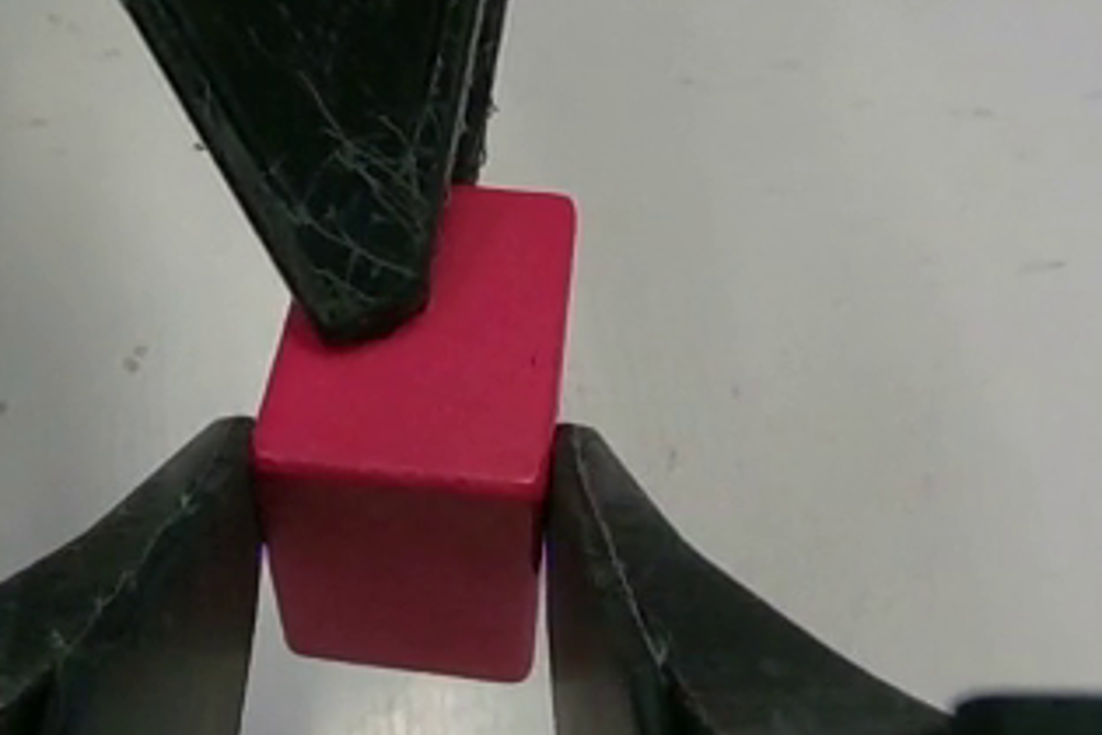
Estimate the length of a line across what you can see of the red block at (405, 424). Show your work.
Physical size ~ 3.0 cm
Endpoints: (259, 410), (555, 440)
Size in the image = sqrt((555 - 259)**2 + (440 - 410)**2) = 298 px
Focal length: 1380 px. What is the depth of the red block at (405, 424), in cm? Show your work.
Distance = focal length * physical size / size in the image = 1380 * 3.0 / 298 = 13.9 cm
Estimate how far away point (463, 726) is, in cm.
35.8
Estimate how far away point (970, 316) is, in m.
0.441
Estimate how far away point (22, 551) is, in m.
0.369
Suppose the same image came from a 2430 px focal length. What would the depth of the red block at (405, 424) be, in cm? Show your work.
Distance = focal length * physical size / size in the image = 2430 * 3.0 / 298 = 24.5 cm
